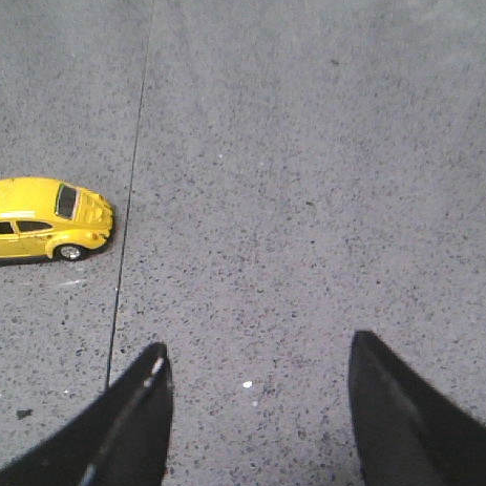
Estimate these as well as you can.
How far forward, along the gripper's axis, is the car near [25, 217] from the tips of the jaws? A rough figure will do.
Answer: 187 mm.
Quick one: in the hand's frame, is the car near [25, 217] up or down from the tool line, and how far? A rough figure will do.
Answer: Move the gripper 26 mm down.
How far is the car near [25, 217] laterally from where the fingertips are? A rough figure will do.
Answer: That's 137 mm left.
